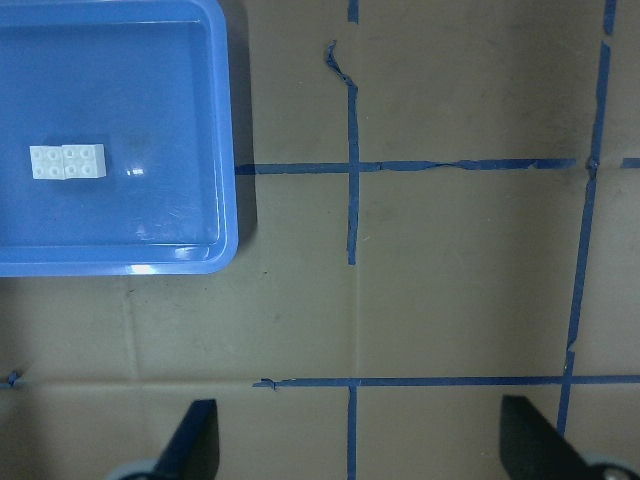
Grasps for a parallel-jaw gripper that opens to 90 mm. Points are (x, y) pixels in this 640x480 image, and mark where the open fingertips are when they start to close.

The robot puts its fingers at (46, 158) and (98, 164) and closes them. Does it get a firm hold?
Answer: No

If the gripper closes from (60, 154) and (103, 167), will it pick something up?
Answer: No

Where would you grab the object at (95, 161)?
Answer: [[69, 134], [75, 187]]

